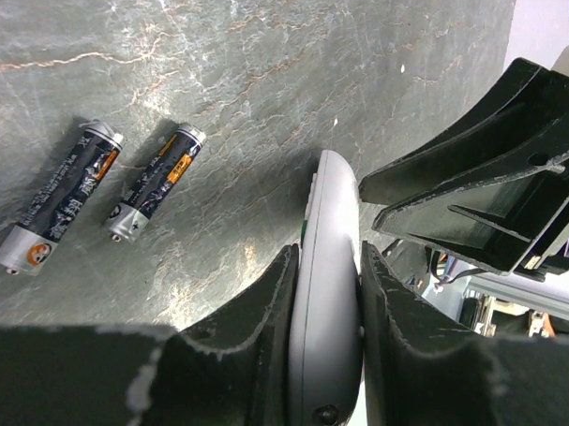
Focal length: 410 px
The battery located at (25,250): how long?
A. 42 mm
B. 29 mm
A. 42 mm
